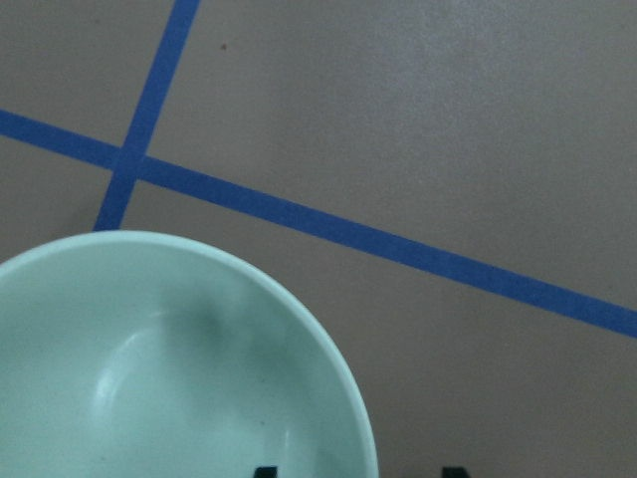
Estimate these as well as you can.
In terms of distance from the camera, does the surface at (333, 366) exceed the surface at (174, 62)? Return a boolean.
false
What distance is the surface at (77, 42) from the camera at? Use a full sentence.
The depth of the surface at (77, 42) is 7.3 in.
Let me know the depth of the surface at (429, 209). Use a full sentence.
Seen from the camera, the surface at (429, 209) lies at a depth of 7.0 in.
What is the distance between the camera and the surface at (594, 431)? Use a full sentence.
The distance between the lens and the surface at (594, 431) is 6.8 in.
